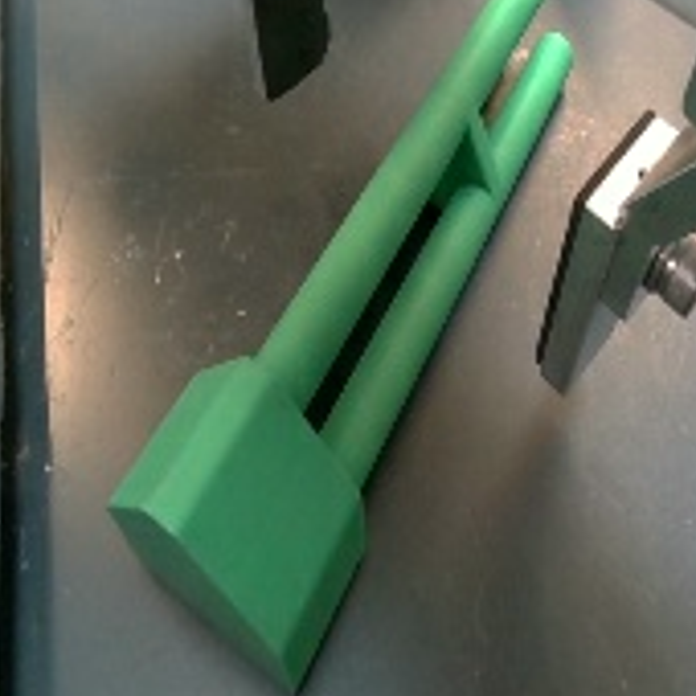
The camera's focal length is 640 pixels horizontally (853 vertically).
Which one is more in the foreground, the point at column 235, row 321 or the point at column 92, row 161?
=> The point at column 235, row 321
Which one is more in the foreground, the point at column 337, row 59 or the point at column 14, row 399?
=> The point at column 14, row 399
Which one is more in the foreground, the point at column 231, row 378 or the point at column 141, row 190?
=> The point at column 231, row 378
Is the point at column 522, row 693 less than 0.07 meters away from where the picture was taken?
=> No
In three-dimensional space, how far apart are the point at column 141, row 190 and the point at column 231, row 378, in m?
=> 0.092 meters
